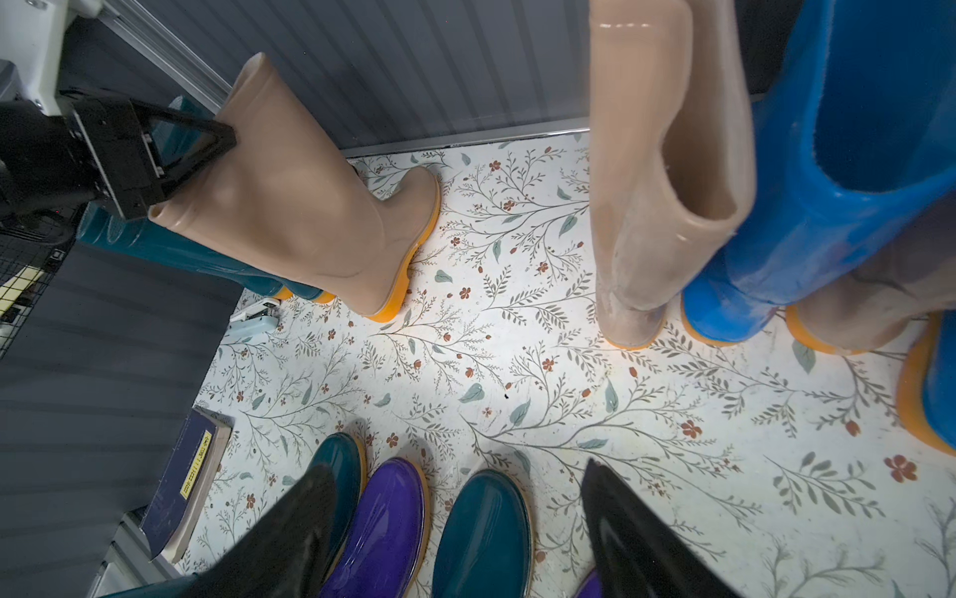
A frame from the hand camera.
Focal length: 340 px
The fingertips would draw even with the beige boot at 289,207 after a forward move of 0.265 m.
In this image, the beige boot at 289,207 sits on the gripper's left.
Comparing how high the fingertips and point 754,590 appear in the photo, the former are higher.
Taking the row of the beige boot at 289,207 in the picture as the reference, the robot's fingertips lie below it.
